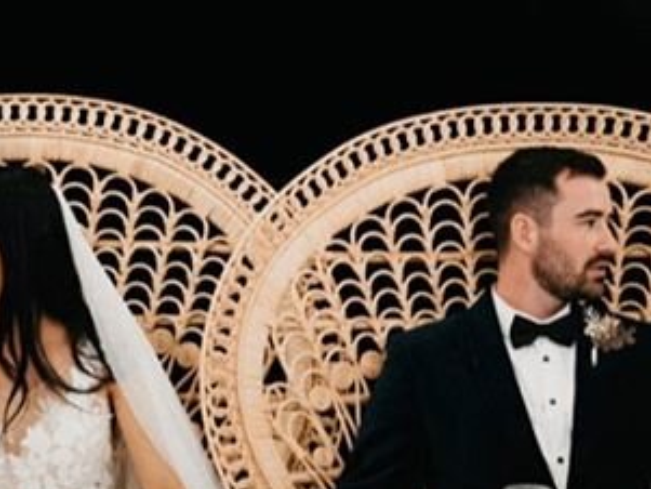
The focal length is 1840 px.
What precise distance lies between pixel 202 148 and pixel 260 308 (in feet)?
1.08

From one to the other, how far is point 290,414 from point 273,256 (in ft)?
0.96

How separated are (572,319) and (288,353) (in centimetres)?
53

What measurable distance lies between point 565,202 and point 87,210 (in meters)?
0.90

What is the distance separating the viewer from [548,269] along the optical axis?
11.0 ft

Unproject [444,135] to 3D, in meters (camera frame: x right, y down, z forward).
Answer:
(0.22, -0.20, 3.44)

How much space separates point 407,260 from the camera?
11.4ft

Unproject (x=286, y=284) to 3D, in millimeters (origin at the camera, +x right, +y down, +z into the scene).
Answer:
(-72, 74, 3403)

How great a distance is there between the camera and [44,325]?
3.37 meters

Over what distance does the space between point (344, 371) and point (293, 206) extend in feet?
1.05

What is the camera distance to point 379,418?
10.9ft

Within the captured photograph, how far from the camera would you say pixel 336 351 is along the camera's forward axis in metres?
3.46

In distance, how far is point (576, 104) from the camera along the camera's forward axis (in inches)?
139

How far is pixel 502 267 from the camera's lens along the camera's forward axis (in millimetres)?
3388

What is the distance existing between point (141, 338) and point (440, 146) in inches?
26.1

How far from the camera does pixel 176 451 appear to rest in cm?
336

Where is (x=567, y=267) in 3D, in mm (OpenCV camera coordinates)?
(439, 41, 3348)

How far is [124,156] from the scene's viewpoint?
135 inches
